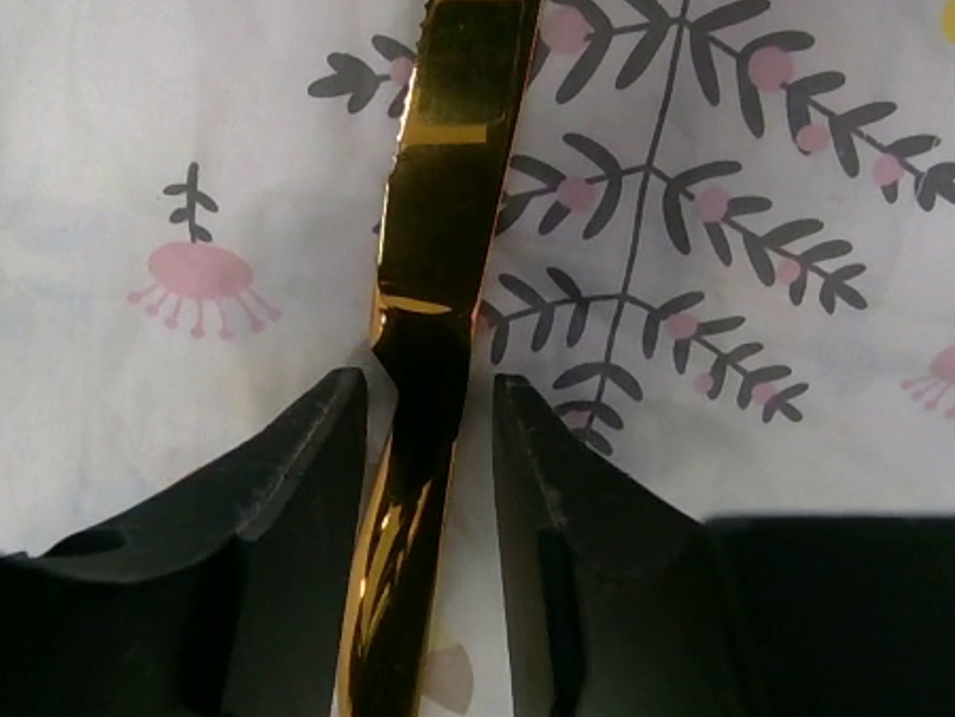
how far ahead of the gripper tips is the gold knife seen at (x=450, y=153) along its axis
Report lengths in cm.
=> 2.2 cm
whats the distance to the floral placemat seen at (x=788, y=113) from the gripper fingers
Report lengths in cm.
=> 7.7 cm
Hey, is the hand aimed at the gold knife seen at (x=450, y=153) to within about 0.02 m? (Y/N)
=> N
